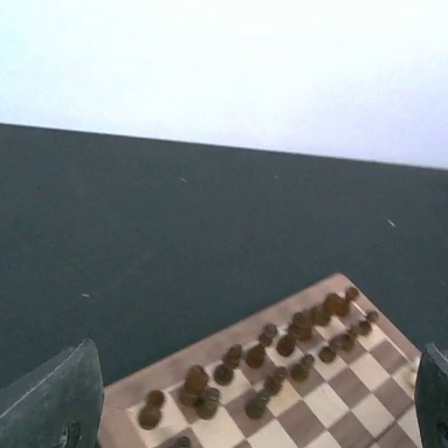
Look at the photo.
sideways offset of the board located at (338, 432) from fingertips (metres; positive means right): +0.061
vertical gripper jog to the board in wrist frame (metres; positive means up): -0.240
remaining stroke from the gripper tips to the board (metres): 0.181
